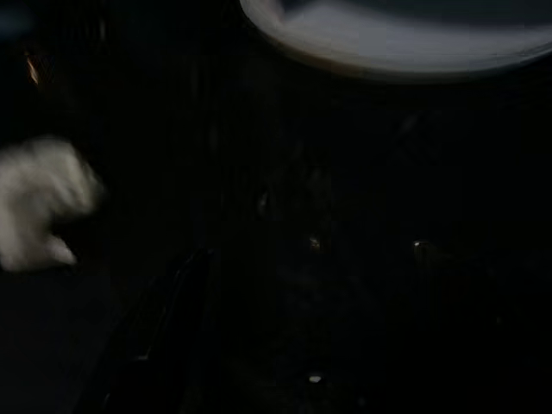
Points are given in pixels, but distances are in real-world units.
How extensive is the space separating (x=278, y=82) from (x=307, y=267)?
0.437 ft

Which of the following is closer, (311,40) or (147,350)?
(147,350)

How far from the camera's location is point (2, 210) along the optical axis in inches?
5.46

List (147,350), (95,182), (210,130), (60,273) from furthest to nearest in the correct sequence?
(210,130) → (95,182) → (60,273) → (147,350)

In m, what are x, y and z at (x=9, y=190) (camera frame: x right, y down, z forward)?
(-0.109, -0.005, 0.141)

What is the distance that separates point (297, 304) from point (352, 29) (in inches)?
7.07

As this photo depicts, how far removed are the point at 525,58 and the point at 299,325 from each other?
198 millimetres

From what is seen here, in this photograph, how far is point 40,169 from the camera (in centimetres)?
14.8

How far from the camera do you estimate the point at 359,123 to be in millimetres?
196

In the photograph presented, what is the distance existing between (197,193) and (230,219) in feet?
0.076

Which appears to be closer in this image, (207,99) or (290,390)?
(290,390)

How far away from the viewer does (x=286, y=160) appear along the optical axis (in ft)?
0.586

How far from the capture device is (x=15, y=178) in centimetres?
14.4

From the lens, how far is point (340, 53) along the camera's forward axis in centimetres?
21.3

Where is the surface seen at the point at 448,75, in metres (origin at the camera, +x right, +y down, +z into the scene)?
(0.098, -0.074, 0.201)

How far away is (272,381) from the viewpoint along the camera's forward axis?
10.4cm

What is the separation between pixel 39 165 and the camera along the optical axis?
0.149 m

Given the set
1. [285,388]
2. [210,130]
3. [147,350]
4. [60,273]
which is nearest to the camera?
[147,350]

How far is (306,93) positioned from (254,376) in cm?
16.0

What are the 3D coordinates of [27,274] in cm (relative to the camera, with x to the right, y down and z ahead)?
(-10.3, 2.9, 14.2)

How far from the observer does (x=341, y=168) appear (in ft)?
0.579

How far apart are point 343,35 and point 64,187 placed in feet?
0.583

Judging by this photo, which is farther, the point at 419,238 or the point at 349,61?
the point at 349,61
